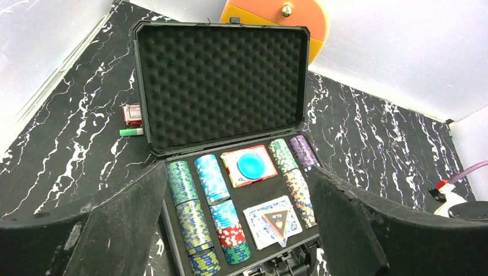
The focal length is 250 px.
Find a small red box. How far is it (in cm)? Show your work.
Pixel: (132, 114)
Edges: (131, 105), (133, 126)
Apparent size = √((133 − 131)² + (126 − 105)²) = 21 px
Actual size ≈ 4.1 cm
Distance = focal length × actual size / apparent size = 250 × 4.1 / 21 = 48.8 cm
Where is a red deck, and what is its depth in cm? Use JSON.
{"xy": [232, 176], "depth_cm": 43.3}
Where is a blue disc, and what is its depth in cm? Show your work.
Pixel: (252, 165)
Edges: (239, 160), (264, 172)
Apparent size = √((264 − 239)² + (172 − 160)²) = 28 px
Actual size ≈ 5.0 cm
Distance = focal length × actual size / apparent size = 250 × 5.0 / 28 = 44.6 cm
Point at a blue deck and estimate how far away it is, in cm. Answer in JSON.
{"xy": [260, 226], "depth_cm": 40.6}
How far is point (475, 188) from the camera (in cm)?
73.8
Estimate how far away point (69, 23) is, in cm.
51.1
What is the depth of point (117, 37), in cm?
58.3
